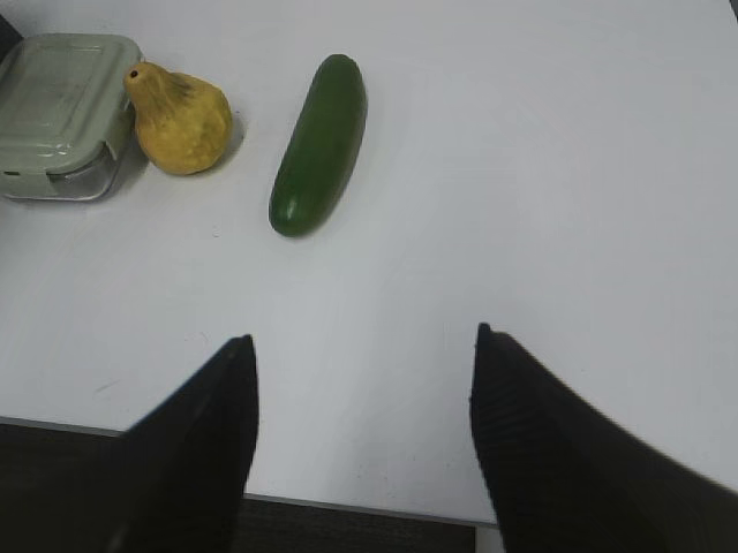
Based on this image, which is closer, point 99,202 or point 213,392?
point 213,392

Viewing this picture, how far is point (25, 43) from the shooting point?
1.429 ft

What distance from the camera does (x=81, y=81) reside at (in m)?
0.409

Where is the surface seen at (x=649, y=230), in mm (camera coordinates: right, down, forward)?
(198, -18, 405)

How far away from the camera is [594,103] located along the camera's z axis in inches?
18.88

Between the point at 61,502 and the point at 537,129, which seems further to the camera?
the point at 537,129

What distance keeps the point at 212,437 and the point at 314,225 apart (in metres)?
0.312

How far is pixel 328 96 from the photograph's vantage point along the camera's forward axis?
0.436m

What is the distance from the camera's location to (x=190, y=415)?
0.280 ft

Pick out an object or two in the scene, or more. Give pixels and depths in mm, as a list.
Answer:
- lunch box [63,110]: 393 mm

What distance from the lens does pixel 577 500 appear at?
0.230 feet

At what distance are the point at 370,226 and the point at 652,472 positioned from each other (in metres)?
0.347

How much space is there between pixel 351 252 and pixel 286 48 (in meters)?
0.236

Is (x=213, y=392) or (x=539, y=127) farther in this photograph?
(x=539, y=127)

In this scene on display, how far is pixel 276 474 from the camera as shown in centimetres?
31.7

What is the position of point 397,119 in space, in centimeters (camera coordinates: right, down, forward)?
(2.1, -11.4, 47.3)

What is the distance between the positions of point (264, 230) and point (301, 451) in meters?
0.161

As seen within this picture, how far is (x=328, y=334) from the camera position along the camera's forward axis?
0.364 m
